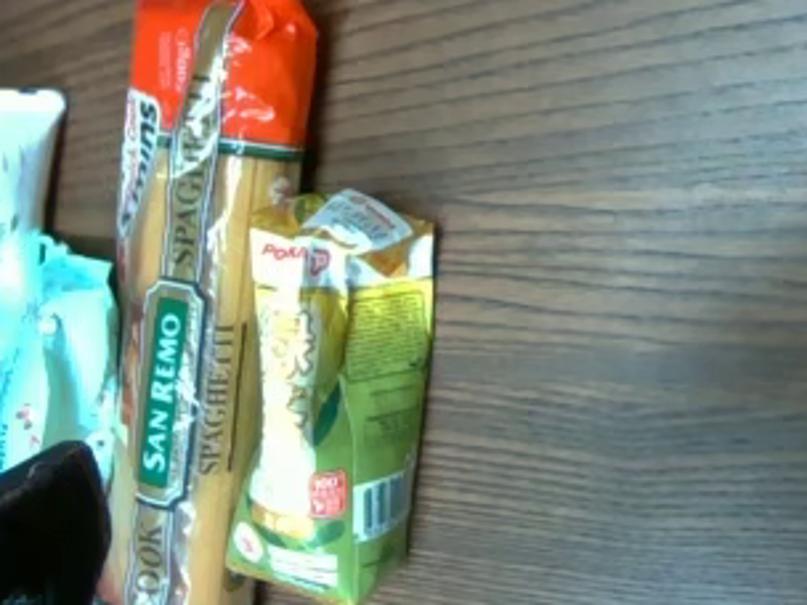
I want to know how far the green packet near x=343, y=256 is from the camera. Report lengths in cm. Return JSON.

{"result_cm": 28.5}

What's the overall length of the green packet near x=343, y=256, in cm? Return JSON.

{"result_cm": 13.6}

